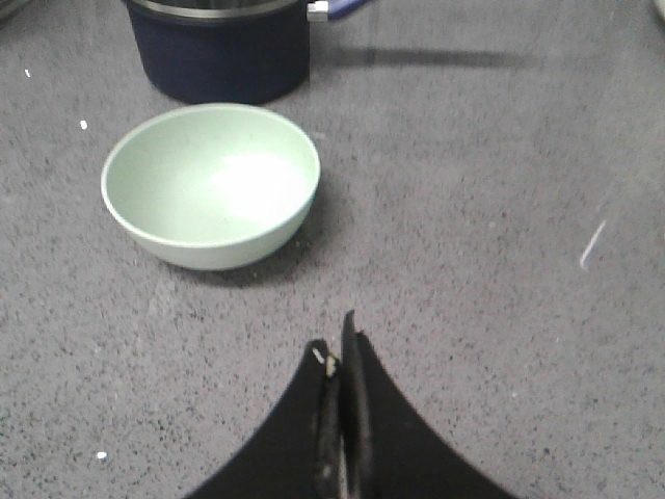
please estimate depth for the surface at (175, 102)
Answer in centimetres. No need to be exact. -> 46 centimetres
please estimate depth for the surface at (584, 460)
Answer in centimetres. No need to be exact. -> 27 centimetres
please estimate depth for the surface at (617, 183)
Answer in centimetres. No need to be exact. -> 40 centimetres
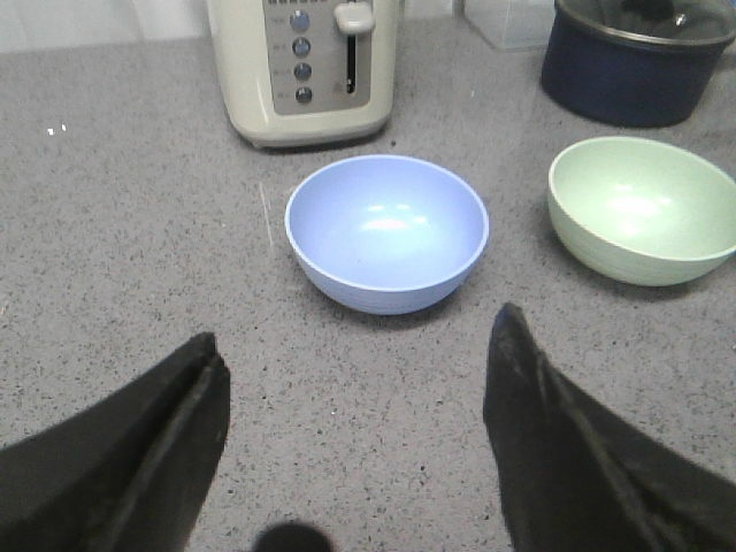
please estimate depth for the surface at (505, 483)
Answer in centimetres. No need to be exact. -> 10 centimetres
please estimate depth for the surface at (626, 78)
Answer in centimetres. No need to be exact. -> 52 centimetres
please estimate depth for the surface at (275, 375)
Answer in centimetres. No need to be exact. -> 34 centimetres
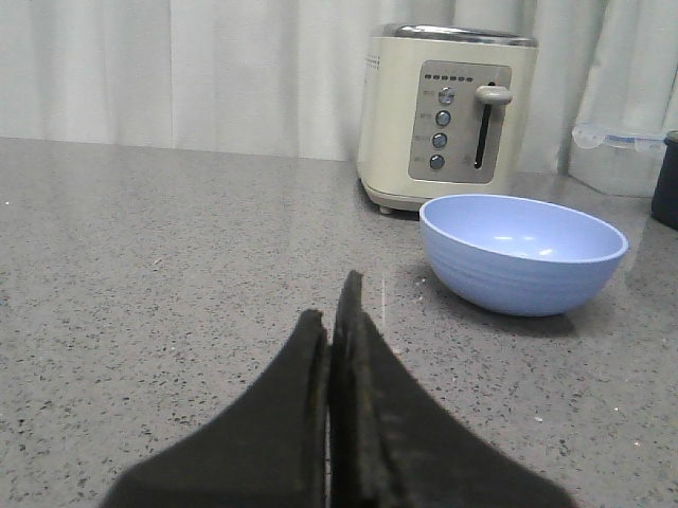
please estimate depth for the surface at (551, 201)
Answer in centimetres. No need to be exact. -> 63 centimetres
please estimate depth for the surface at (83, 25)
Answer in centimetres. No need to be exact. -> 70 centimetres
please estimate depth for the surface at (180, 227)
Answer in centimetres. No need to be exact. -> 46 centimetres
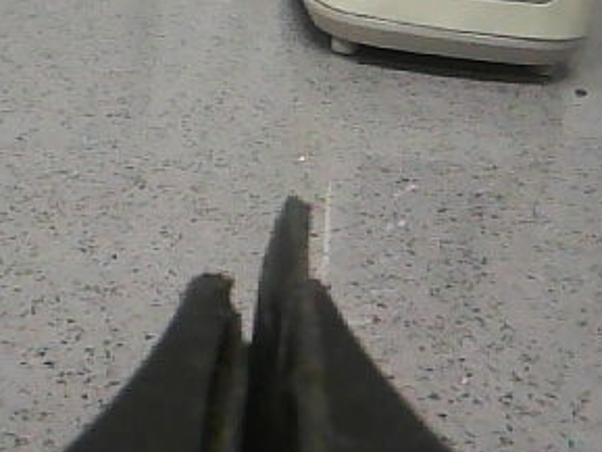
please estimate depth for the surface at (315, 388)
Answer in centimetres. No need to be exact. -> 9 centimetres
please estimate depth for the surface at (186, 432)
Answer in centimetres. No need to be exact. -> 8 centimetres
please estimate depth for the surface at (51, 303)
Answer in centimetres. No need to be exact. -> 29 centimetres
